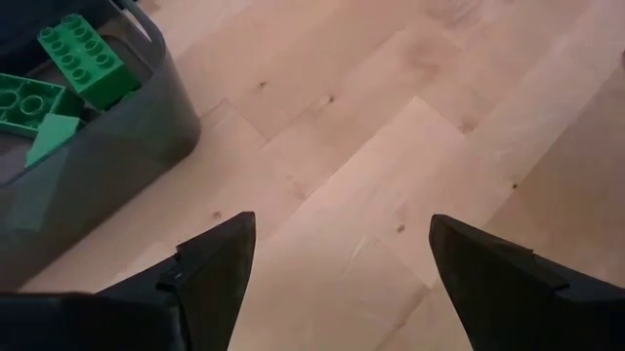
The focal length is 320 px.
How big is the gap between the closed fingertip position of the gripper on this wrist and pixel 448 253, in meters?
0.03

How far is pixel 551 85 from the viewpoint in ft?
0.78

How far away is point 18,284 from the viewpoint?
0.19 metres

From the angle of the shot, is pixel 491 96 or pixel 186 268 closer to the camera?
pixel 186 268

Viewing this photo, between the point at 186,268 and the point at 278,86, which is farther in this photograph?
the point at 278,86

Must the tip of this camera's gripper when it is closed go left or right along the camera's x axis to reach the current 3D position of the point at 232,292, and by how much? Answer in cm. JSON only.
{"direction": "left", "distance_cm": 3.3}

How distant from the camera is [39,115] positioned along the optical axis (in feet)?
0.62

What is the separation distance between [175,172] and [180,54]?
0.09 m

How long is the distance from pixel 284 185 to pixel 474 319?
0.475 feet

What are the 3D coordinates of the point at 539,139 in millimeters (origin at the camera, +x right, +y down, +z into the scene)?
(159, -28, 223)

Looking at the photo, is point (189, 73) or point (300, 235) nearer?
point (300, 235)

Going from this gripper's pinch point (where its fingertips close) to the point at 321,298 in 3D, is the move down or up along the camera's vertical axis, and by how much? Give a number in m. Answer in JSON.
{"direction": "down", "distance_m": 0.053}

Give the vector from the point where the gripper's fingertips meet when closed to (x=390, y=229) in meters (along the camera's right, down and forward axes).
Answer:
(0.038, 0.013, 0.093)

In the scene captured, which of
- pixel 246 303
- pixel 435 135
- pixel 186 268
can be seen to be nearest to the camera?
pixel 186 268

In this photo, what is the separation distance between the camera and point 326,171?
0.21m

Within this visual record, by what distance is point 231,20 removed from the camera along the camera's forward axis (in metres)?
0.25

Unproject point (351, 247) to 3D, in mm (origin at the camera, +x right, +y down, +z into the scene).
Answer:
(22, 43, 198)

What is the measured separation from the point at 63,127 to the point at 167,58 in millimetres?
86

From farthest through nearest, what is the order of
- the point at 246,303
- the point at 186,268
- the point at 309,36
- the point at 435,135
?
the point at 309,36, the point at 435,135, the point at 246,303, the point at 186,268

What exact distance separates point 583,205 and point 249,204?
0.22 m

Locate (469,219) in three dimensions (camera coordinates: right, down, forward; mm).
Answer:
(100, 27, 205)

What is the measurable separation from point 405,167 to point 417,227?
0.04 meters

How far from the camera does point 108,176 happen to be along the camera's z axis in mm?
168

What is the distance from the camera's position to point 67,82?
8.80 inches

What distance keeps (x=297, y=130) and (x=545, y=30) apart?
8.55 inches

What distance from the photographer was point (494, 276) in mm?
73

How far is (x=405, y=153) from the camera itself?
0.713 ft
